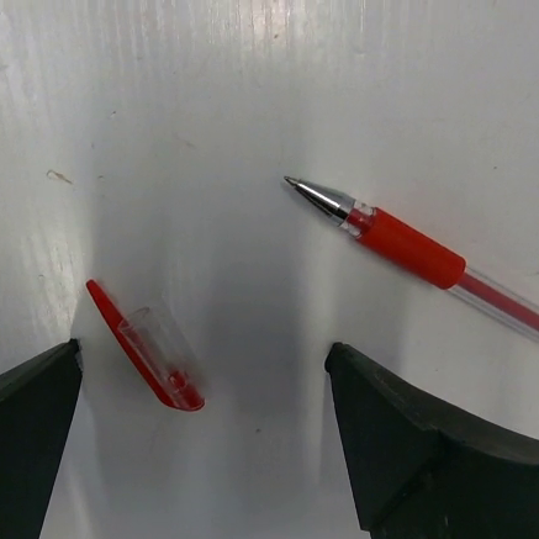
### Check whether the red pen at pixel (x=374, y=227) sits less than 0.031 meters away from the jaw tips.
Nope.

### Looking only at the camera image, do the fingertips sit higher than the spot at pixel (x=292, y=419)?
Yep.

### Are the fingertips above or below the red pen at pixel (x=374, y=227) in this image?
Below.

